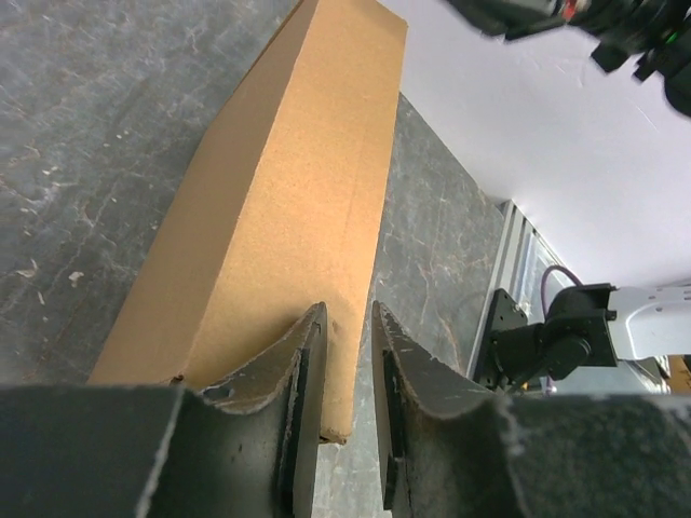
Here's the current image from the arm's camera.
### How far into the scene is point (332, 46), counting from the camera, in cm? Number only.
22

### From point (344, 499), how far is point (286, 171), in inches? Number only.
11

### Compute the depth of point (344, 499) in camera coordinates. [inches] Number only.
13

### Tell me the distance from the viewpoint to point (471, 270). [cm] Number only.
57

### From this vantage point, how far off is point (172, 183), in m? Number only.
0.34

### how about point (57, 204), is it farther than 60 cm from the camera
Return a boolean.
false

